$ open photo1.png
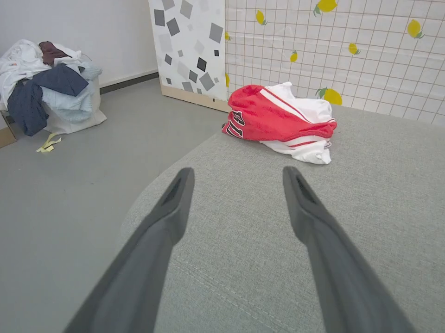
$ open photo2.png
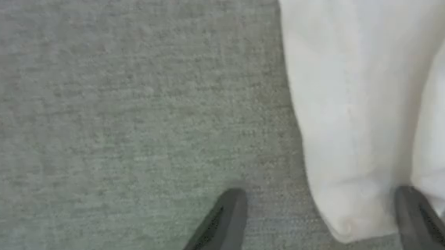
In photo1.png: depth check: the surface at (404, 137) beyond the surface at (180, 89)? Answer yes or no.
No
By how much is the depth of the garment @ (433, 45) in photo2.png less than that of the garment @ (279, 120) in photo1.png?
262 millimetres
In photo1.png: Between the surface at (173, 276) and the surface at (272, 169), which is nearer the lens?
The surface at (173, 276)
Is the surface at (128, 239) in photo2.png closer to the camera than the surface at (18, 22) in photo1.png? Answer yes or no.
Yes
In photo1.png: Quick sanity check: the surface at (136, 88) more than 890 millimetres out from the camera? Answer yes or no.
Yes
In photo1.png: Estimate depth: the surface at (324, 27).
Approximately 844 millimetres
